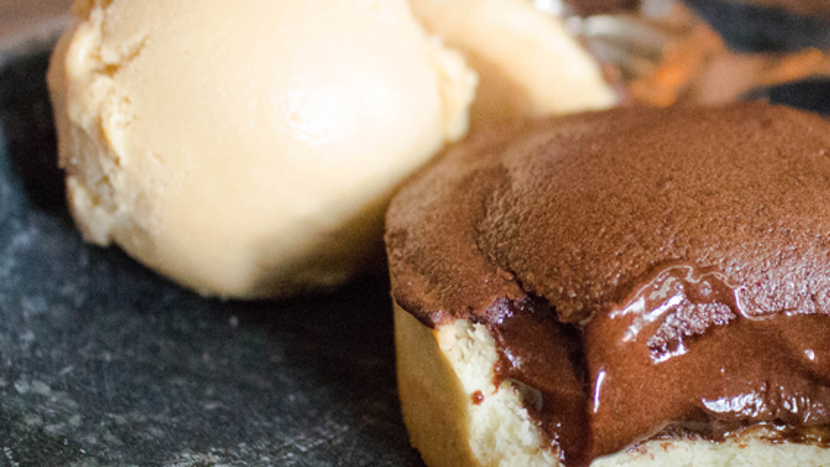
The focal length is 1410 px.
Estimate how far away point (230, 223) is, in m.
0.179
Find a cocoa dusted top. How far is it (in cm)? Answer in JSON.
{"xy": [726, 220], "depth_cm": 15.4}
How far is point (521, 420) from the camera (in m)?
0.154
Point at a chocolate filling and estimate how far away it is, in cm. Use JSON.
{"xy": [738, 369], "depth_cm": 15.3}
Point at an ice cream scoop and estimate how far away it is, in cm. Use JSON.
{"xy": [248, 103], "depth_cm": 17.4}
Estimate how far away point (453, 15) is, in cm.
20.8
